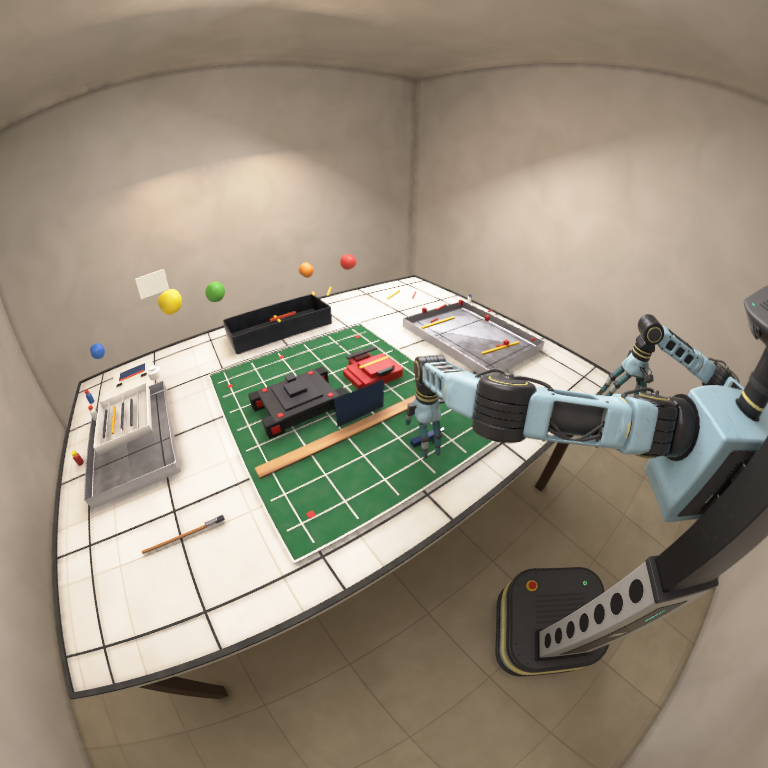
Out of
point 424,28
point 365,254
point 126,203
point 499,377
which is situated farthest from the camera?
point 365,254

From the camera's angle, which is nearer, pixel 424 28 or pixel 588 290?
pixel 424 28

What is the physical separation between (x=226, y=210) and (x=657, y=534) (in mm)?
3570

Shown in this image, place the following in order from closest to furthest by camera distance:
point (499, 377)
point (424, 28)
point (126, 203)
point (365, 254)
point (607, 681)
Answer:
point (499, 377) → point (607, 681) → point (424, 28) → point (126, 203) → point (365, 254)

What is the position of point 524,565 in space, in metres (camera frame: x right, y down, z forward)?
(0.671, 0.866, 1.315)

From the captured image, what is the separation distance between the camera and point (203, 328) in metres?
2.380

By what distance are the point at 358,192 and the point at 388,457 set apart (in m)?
2.523

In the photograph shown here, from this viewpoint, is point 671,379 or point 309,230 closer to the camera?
point 671,379

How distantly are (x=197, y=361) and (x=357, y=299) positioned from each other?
36.11 inches

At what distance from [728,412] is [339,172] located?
2878mm

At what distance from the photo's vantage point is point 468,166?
223.2 centimetres

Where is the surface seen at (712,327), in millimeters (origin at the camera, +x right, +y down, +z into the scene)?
(1890, -325, 1208)

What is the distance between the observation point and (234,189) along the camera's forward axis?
196.4 cm

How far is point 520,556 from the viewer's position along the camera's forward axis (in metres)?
1.356

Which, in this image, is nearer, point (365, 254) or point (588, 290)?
point (588, 290)

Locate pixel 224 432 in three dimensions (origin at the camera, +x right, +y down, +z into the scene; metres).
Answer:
(-0.504, 0.153, 0.955)

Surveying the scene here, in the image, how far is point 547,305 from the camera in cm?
219.7

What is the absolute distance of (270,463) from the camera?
84.9 centimetres

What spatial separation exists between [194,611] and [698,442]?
1.016 metres

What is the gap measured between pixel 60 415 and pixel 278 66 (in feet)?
10.682

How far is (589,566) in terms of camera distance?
1.256 m

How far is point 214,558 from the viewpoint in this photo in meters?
0.622

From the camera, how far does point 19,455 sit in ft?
3.647
